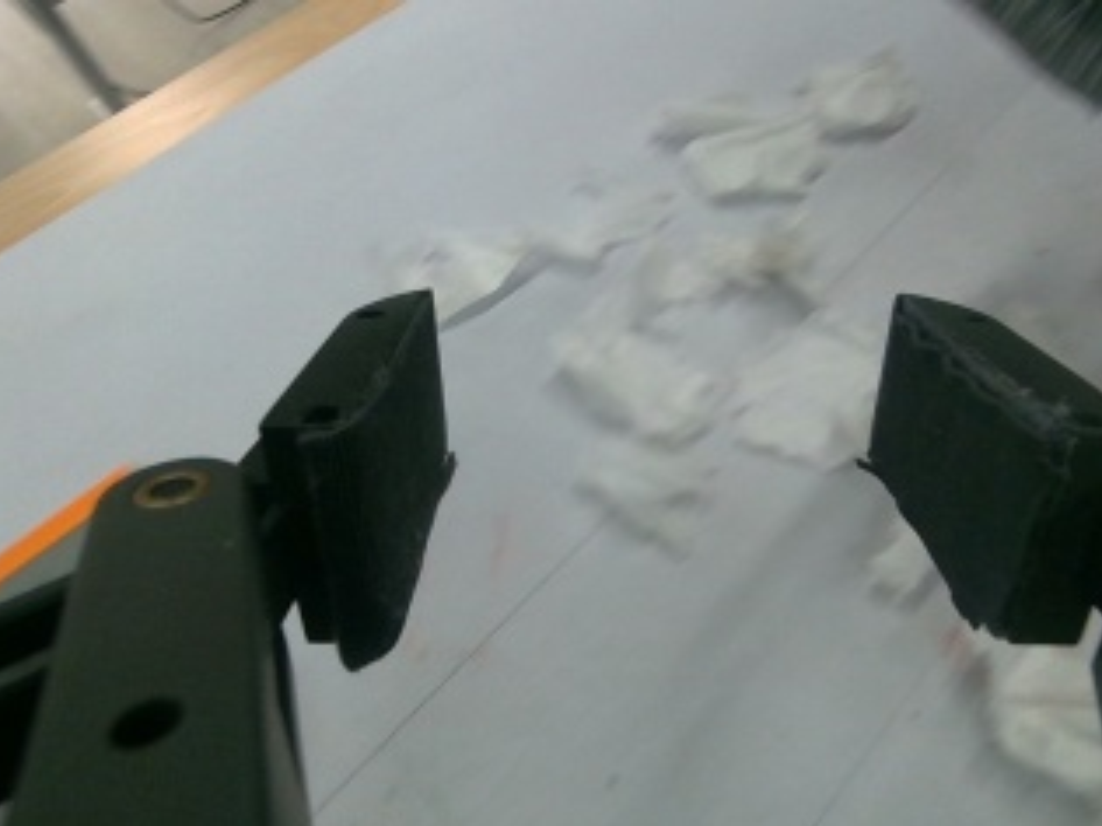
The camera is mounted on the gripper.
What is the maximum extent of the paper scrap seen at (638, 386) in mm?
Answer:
Probably 62 mm.
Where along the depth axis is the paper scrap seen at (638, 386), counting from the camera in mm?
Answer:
Looks like 243 mm.
